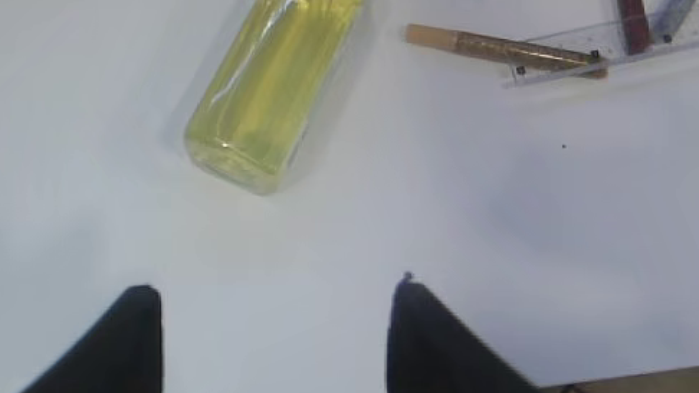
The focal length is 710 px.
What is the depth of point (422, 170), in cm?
44.0
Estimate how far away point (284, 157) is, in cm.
39.1
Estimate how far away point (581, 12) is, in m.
0.479
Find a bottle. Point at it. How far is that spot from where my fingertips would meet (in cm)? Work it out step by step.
Where the fingertips would meet: at (277, 333), depth ~ 12.0 cm
Bottle: at (245, 130), depth ~ 38.6 cm
Forward = object depth - fingertip depth = 38.6 - 12.0 = 26.6 cm
Right of the fingertips ~ -1.3 cm
Down from the fingertips ~ -4.1 cm
Total distance = sqrt(forward**2 + right**2 + down**2) = sqrt(26.6**2 + (-1.3)**2 + (-4.1)**2) = 26.9 cm
